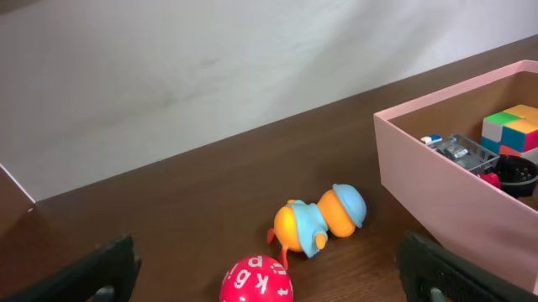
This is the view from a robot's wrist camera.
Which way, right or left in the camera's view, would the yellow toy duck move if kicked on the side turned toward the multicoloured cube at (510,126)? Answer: left
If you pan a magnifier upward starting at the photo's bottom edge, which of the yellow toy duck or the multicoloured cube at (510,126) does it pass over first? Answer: the yellow toy duck
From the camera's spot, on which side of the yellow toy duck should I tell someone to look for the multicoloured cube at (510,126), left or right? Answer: right
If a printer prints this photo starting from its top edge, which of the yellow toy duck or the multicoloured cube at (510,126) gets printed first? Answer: the multicoloured cube
